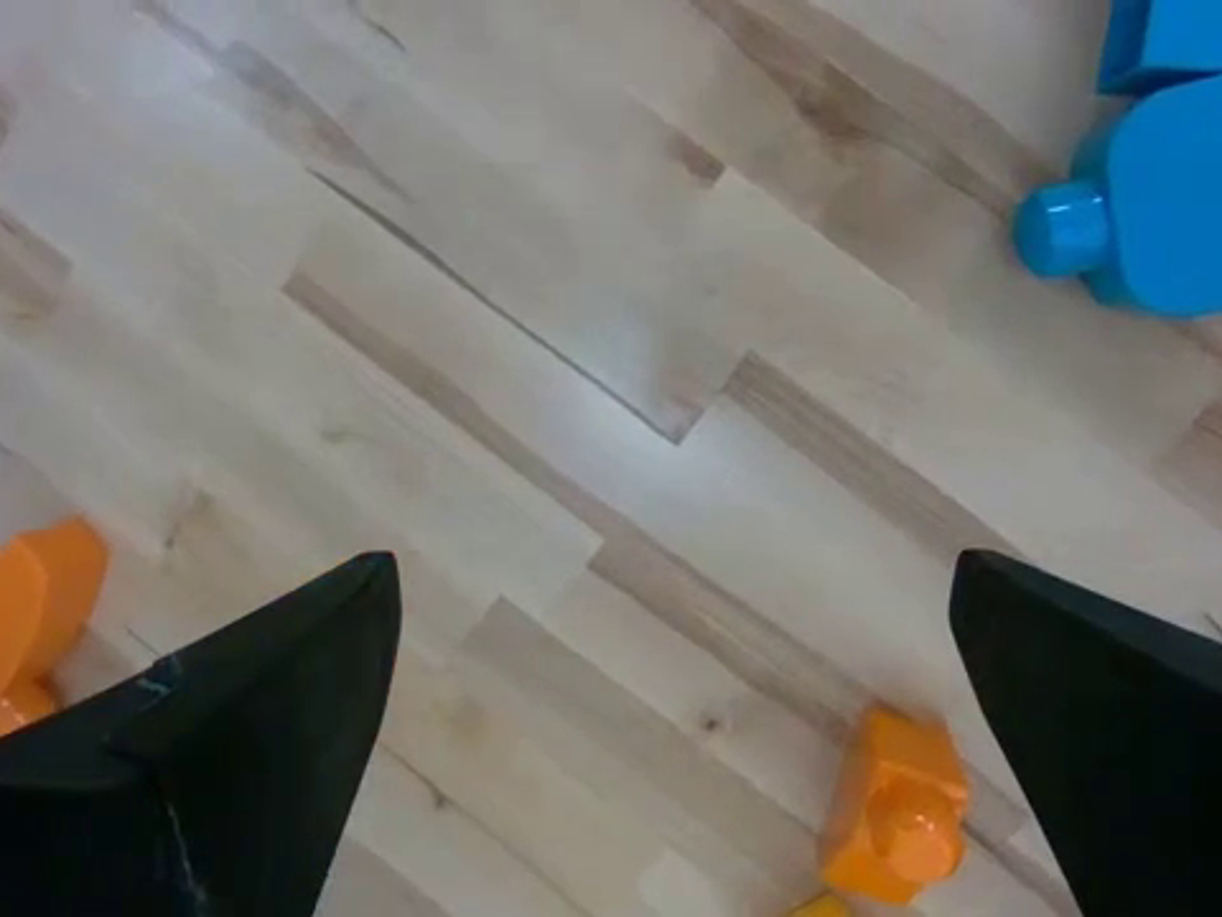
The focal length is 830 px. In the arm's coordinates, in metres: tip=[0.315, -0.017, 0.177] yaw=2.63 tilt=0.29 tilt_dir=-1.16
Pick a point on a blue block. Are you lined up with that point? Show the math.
Blue block: at (1149, 225)
Where the gripper would land: (775, 409)
Offset right in the image ≈ 0.102 m
Offset up in the image ≈ 0.059 m
Image right, in the arm's axes = (cos(yaw), sin(yaw)) = (cos(2.63), sin(2.63)) = (-0.872, 0.490)
Image up, in the arm's axes = (-sin(yaw), cos(yaw)) = (-0.490, -0.872)
Move = offset right × image right + offset up × image up = 0.102 × (-0.872, 0.490) + 0.059 × (-0.490, -0.872) = (-0.118, -0.001) m
Target = tip + move = (0.315, -0.017) + (-0.118, -0.001) = (0.197, -0.018) m
Distance to move = √((-0.118)² + (-0.001)²) = 0.118 m
Lined up (within 0.02 m)? 0.118 ≥ 0.02, so no
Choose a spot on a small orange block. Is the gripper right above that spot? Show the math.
Small orange block: at (889, 841)
Where the gripper would land: (775, 409)
Offset right in the image ≈ 0.042 m
Offset up in the image ≈ -0.128 m
Image right, in the arm's axes = (cos(yaw), sin(yaw)) = (cos(2.63), sin(2.63)) = (-0.872, 0.490)
Image up, in the arm's axes = (-sin(yaw), cos(yaw)) = (-0.490, -0.872)
Move = offset right × image right + offset up × image up = 0.042 × (-0.872, 0.490) + (-0.128) × (-0.490, -0.872) = (0.026, 0.132) m
Target = tip + move = (0.315, -0.017) + (0.026, 0.132) = (0.341, 0.115) m
Distance to move = √(0.026² + 0.132²) = 0.135 m
Lined up (within 0.02 m)? 0.135 ≥ 0.02, so no
